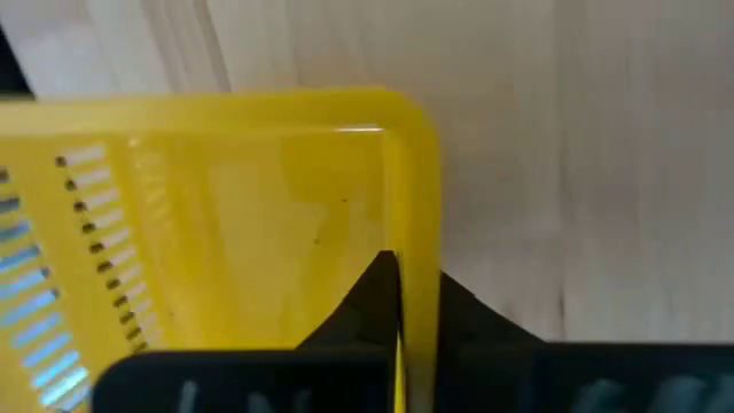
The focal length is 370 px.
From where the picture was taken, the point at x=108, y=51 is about 4 inches away.
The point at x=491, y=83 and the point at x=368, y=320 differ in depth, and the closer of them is the point at x=368, y=320.
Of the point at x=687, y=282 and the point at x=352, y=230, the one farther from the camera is the point at x=352, y=230.
